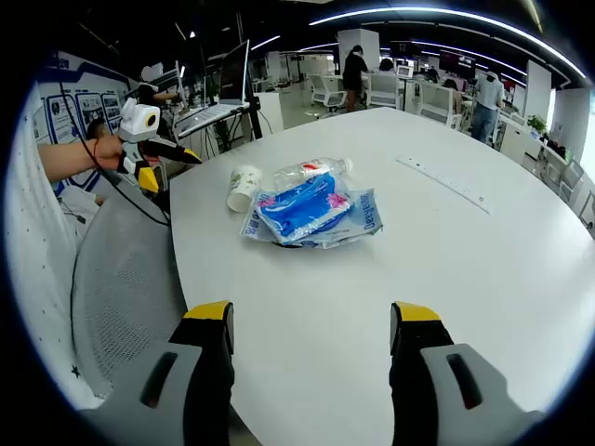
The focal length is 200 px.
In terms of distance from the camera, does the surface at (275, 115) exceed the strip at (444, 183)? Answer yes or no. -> yes
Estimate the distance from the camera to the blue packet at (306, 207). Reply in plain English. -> Maybe 0.301 m.
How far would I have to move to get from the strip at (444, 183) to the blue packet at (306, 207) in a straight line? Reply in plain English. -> 0.357 m or so.
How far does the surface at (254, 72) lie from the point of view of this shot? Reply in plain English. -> I'd estimate 4.312 m.
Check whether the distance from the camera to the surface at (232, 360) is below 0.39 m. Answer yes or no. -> yes
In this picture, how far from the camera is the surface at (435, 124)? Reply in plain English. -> It's roughly 0.752 m from the lens.
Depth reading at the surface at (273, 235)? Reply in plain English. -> It's about 0.290 m away.
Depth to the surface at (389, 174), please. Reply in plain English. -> The surface at (389, 174) sits about 0.437 m away.
